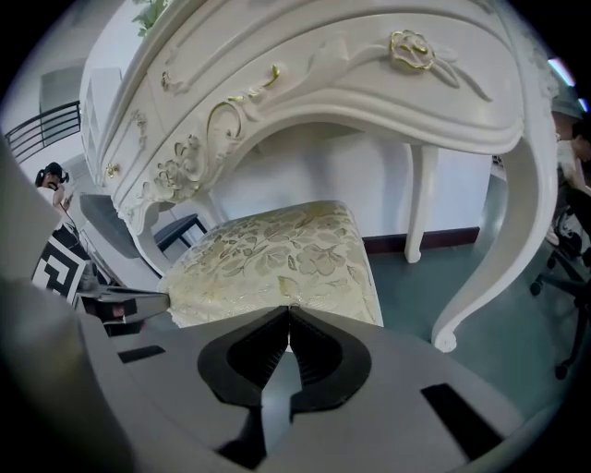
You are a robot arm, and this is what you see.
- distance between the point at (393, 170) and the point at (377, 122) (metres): 0.502
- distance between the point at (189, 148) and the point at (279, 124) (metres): 0.104
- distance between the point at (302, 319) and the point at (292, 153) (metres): 0.540
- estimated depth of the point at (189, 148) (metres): 0.115
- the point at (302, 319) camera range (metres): 0.084
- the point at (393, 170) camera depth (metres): 0.416
